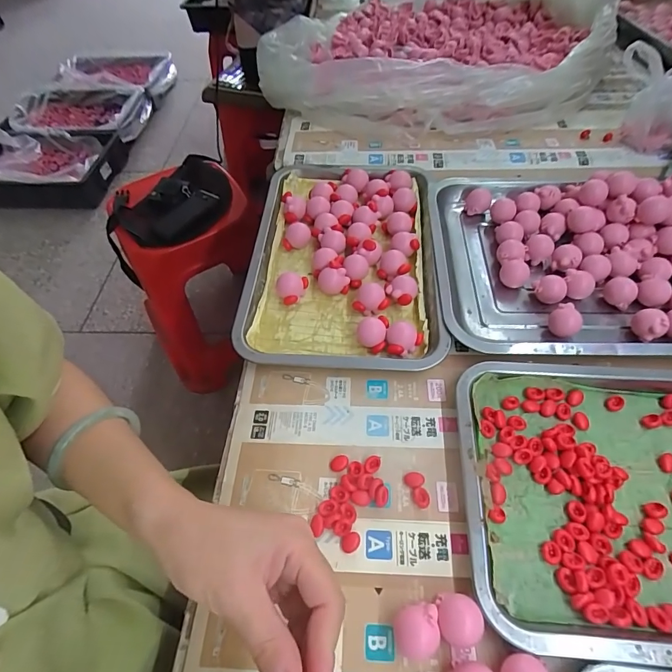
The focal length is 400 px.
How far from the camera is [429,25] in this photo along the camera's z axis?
0.846 metres

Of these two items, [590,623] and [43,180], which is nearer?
[590,623]

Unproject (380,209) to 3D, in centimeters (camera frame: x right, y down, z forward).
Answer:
(5.5, -15.6, 50.4)

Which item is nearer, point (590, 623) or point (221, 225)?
point (590, 623)

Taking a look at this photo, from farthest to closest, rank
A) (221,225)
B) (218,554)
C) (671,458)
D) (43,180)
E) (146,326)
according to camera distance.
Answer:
(43,180), (146,326), (221,225), (671,458), (218,554)

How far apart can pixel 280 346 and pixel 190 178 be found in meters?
0.781

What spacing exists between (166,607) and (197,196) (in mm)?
869

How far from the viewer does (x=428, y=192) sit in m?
0.509

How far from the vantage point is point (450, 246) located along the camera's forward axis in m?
0.494

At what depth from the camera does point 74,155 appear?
7.265ft

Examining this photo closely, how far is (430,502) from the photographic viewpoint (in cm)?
31.8

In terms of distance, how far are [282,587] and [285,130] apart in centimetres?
63.1

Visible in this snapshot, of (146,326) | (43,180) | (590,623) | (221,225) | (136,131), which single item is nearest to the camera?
(590,623)

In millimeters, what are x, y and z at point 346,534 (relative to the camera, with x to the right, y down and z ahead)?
(8, 150, 301)

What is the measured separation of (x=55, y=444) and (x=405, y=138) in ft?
1.823

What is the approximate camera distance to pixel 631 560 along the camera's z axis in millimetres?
285

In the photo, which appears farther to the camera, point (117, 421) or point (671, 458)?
point (671, 458)

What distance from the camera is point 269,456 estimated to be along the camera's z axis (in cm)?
34.5

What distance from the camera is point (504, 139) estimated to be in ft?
1.911

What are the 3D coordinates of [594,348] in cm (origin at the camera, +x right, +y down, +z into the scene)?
(23.9, 1.2, 37.2)

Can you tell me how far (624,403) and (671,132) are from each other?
0.406 meters

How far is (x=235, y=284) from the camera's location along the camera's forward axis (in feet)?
4.875
